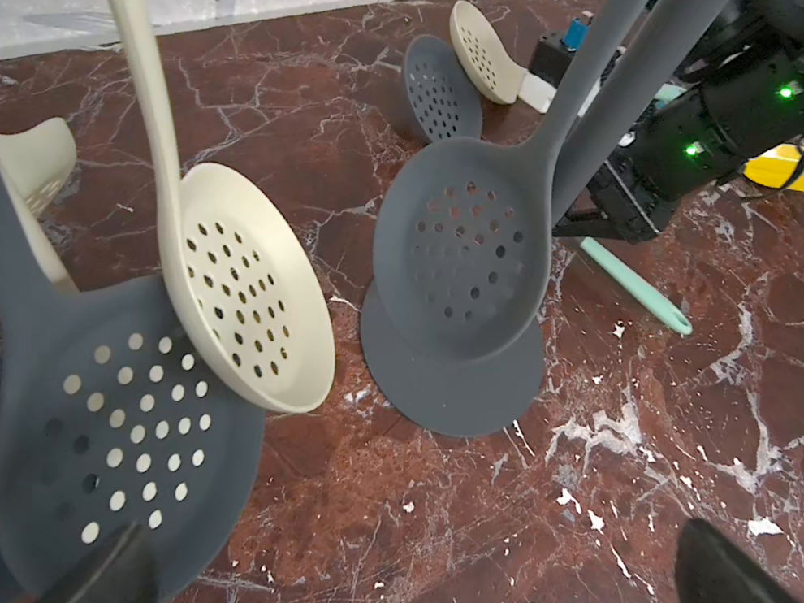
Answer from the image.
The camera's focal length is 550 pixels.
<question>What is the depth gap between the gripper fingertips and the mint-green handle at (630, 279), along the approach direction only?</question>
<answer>34.1 centimeters forward.</answer>
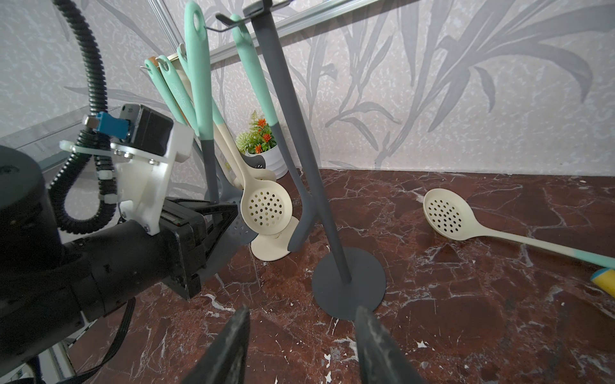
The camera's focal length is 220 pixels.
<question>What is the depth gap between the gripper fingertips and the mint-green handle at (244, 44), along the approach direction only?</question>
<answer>18.5 centimeters forward.</answer>
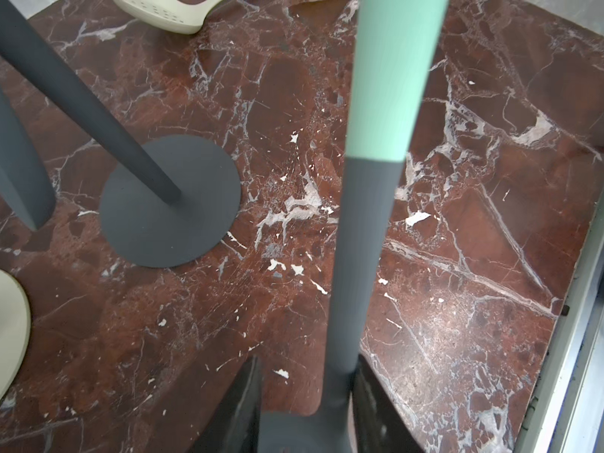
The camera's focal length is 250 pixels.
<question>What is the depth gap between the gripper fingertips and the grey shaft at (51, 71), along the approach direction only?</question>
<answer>8.5 centimeters forward.</answer>
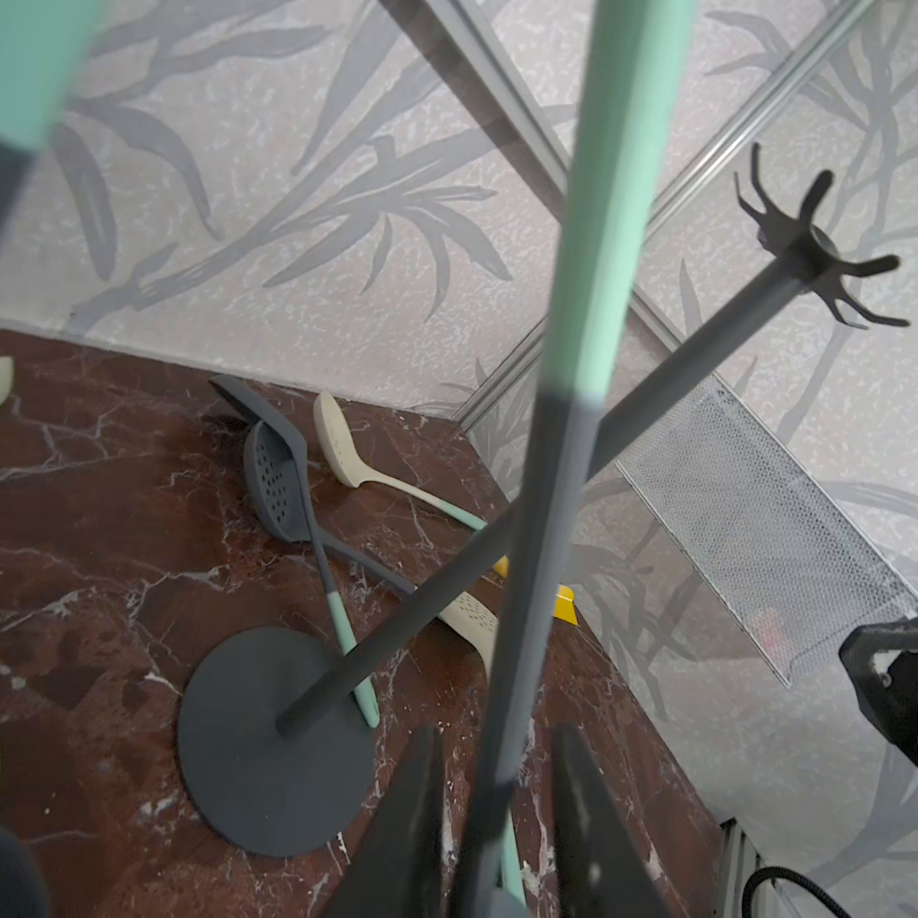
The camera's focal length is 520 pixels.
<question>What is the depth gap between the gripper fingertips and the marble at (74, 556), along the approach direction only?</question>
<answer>20.0 centimeters forward.</answer>
